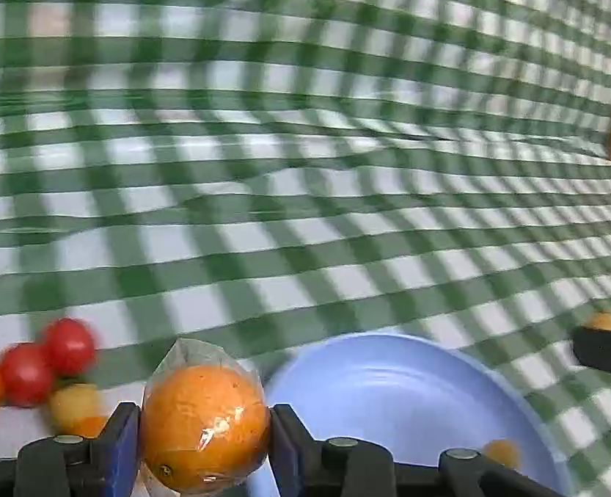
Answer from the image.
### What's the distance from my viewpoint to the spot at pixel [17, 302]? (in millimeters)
around 291 mm

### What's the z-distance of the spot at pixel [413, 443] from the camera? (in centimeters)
around 31.2 cm

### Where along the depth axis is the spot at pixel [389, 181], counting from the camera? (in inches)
around 21.7 in

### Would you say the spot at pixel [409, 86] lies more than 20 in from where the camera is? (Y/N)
Y

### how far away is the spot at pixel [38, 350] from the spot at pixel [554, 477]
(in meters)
around 0.315 m

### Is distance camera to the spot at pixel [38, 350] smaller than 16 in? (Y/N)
Y

